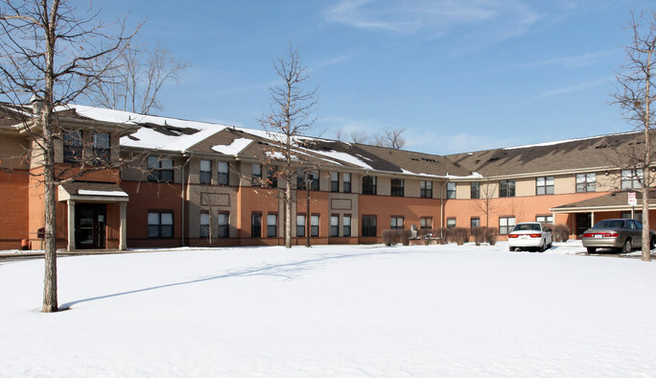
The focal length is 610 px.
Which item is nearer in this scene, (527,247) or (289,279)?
(289,279)

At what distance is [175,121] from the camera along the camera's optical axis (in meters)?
43.3

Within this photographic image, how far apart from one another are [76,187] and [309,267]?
18.6 m

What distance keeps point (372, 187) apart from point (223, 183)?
13.4 metres

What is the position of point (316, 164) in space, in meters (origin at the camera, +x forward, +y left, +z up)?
(38.76, 0.64, 1.54)

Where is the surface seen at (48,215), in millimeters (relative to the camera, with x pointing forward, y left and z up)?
(10653, 4762, -457)

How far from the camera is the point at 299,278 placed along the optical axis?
1425 centimetres

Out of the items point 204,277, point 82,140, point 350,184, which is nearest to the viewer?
point 82,140

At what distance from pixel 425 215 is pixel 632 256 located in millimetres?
27086

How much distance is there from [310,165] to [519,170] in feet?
70.4

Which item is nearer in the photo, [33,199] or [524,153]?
[33,199]

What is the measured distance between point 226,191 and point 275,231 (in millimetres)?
4536

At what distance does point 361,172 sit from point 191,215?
14.1 meters

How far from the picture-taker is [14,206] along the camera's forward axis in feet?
107

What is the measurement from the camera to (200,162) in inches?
1490

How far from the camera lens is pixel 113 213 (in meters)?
32.9

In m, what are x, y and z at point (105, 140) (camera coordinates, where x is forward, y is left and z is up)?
(33.63, 12.01, 2.61)

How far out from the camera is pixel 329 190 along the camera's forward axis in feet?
146

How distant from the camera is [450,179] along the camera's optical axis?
175 feet

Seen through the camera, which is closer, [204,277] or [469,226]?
[204,277]

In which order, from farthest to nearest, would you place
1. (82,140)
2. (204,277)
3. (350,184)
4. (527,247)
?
(350,184)
(527,247)
(204,277)
(82,140)

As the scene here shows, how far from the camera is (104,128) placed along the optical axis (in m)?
31.4

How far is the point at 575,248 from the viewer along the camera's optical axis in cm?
3197
